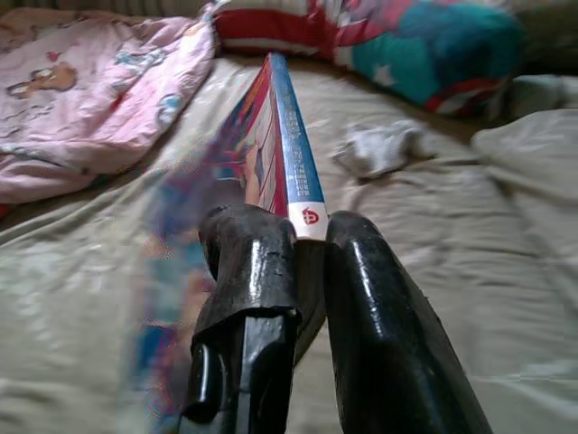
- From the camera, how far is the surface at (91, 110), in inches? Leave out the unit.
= 30.1
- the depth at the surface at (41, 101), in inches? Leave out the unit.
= 33.5
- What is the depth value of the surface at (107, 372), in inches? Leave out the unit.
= 15.4
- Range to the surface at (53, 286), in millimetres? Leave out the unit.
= 479
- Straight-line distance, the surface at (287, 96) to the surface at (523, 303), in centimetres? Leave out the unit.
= 42.4
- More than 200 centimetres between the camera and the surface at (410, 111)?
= No.
